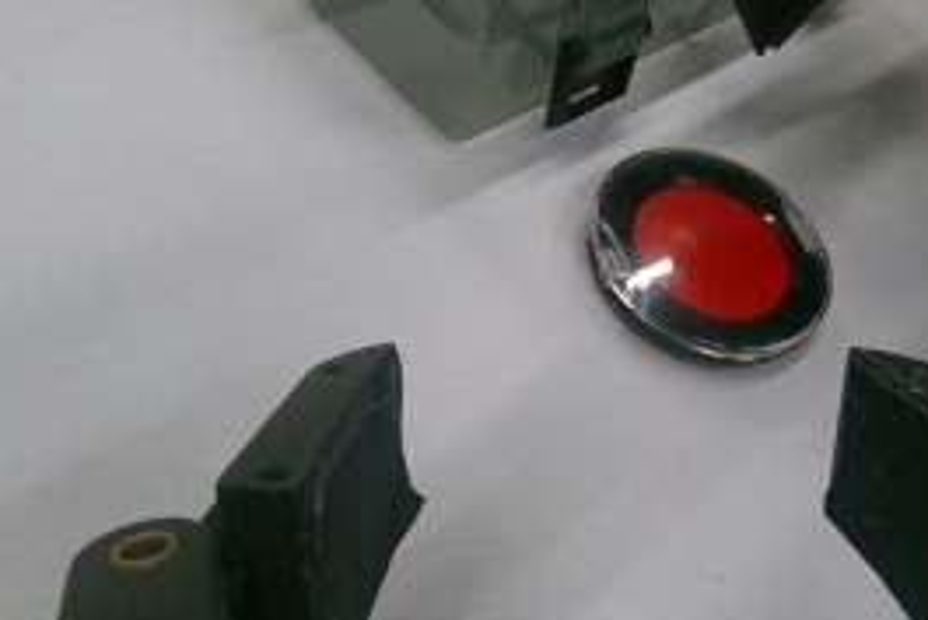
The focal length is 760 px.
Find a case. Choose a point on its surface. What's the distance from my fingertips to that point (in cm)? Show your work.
Where the fingertips would meet: pixel (612, 435), depth ~ 11.2 cm
Case: pixel (712, 257), depth ~ 18.1 cm
Forward = object depth - fingertip depth = 18.1 - 11.2 = 6.9 cm
Right of the fingertips ~ 3.1 cm
Down from the fingertips ~ -3.8 cm
Straight-line distance = sqrt(forward**2 + right**2 + down**2) = sqrt(6.9**2 + 3.1**2 + (-3.8)**2) = 8.5 cm
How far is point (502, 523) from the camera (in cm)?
14.6
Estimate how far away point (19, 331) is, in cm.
14.1
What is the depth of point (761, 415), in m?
0.172
